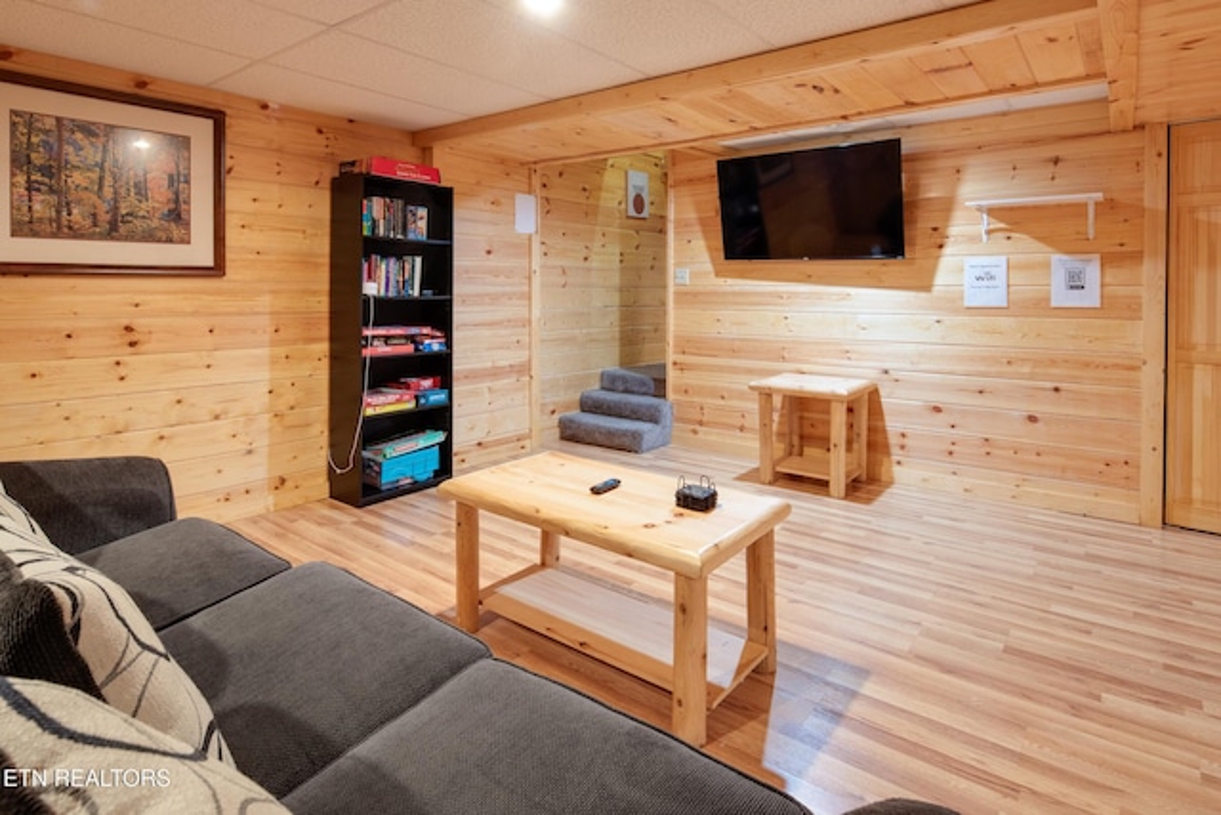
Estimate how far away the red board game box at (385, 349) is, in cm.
406.4
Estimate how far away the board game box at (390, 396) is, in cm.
416.6
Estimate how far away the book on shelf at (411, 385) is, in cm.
434.4
